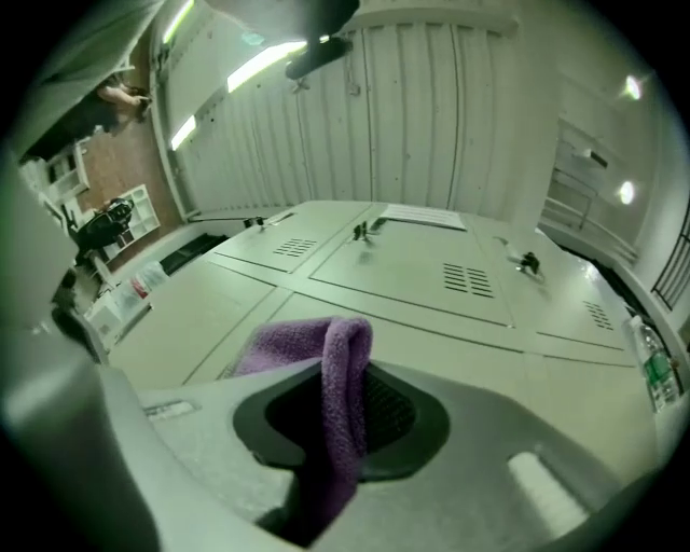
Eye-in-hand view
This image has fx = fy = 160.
Q: Is the point at (x=423, y=151) more in the foreground than the cloth @ (x=328, y=360)? True or false?
A: false
Q: Please tell me the depth of the point at (x=364, y=354) as seen from the camera.
A: roughly 0.092 m
Q: camera distance: the point at (x=331, y=233) less than the point at (x=345, y=212)? True or false?
A: true
